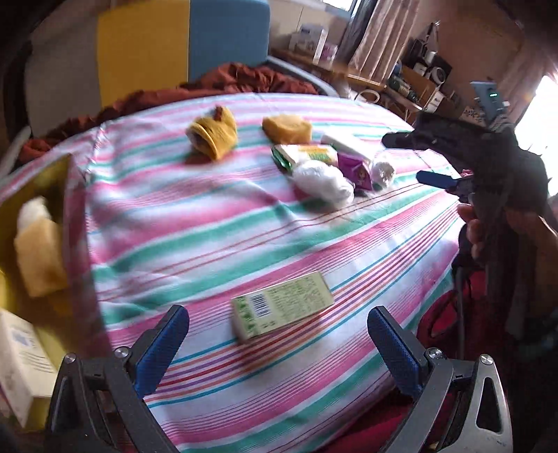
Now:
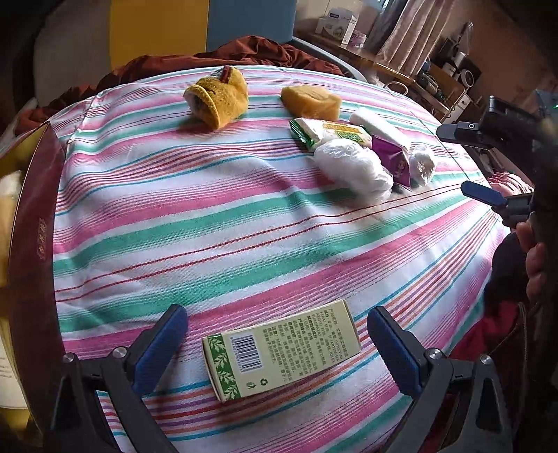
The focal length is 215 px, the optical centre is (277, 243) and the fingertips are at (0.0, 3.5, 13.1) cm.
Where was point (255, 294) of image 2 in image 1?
[259, 276]
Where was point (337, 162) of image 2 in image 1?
[309, 180]
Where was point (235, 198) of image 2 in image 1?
[238, 212]
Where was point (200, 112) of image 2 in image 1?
[201, 147]
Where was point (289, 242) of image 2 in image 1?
[279, 240]
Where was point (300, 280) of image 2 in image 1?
[289, 265]
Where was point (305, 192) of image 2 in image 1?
[288, 205]
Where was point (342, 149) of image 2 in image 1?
[313, 169]
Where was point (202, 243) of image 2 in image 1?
[219, 245]
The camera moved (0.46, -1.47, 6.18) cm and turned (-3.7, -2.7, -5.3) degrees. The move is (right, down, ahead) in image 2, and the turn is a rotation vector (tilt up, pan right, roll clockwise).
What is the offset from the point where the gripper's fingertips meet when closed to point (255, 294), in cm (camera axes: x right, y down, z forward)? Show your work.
Same point in image 1: (259, 276)
Lens distortion: small
Corrected for the turn = (259, 276) rotated by (3.7, 2.7, 5.3) degrees = (267, 261)
Disparity in y = 261 - 294 = -33 px
Pixels from centre = 261 - 243 = 18 px
Depth = (focal length × move down - pixels from centre × move ahead) / disparity = (215 × (-1.47) - 18 × 6.18) / (-33) = (-316.05 - 111.24) / (-33) = -427.29 / (-33) = 12.9 cm
Right of the camera = (x - centre x) × depth / focal length = (255 - 277) × 12.9 / 215 = -1.3 cm
Down from the camera = (y - centre y) × depth / focal length = (294 - 243) × 12.9 / 215 = 3.1 cm
Offset = (right, down, depth) - fingertips = (-1.3, 3.1, 12.9) - (0.0, 3.5, 13.1) = (-1.3, -0.4, -0.2) cm
Would closing now pinch that exact spot? yes
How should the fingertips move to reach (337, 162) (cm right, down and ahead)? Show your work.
Same point in image 1: (309, 180)
Lens distortion: too large to triangulate
Depth by eye ≈ 16.7 cm
Right of the camera ≈ 5.0 cm
Down from the camera ≈ -6.9 cm
Offset = (right, down, depth) - fingertips = (5.0, -6.9, 16.7) - (0.0, 3.5, 13.1) = (5.0, -10.4, 3.6) cm
Would closing now pinch that exact spot? no
